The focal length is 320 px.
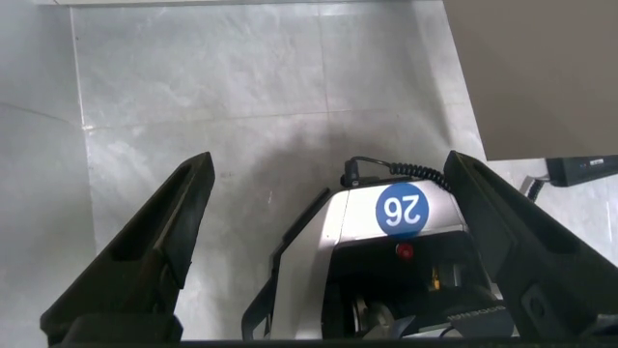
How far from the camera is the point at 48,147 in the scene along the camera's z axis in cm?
58.4

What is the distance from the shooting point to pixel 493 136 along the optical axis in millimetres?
660

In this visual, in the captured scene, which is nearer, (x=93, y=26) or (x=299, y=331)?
(x=299, y=331)

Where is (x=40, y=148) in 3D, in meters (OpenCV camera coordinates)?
(-0.484, -0.052, 0.566)

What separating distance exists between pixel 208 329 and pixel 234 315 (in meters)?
0.067

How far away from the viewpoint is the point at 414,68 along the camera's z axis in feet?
2.595

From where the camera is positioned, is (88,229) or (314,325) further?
(88,229)

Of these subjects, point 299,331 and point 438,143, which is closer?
point 299,331

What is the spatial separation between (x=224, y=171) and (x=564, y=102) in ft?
2.138

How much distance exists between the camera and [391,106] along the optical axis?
78.6cm

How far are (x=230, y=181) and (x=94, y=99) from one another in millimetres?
347

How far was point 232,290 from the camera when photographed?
0.746 m

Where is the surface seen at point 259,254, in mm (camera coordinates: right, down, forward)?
(-113, 184, 750)

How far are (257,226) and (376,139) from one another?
360mm

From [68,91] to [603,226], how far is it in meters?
1.401

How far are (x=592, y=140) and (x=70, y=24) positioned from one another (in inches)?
39.15

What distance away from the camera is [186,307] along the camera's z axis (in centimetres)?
73.4

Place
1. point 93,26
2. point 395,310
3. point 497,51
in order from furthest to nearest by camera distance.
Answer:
point 93,26
point 497,51
point 395,310

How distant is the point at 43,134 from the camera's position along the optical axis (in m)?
0.576

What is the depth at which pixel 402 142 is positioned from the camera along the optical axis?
794 mm

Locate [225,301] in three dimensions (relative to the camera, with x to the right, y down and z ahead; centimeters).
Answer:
(-19.3, 29.4, 74.5)

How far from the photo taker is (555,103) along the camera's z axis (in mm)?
499

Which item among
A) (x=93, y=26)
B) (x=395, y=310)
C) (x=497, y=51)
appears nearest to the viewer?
(x=395, y=310)
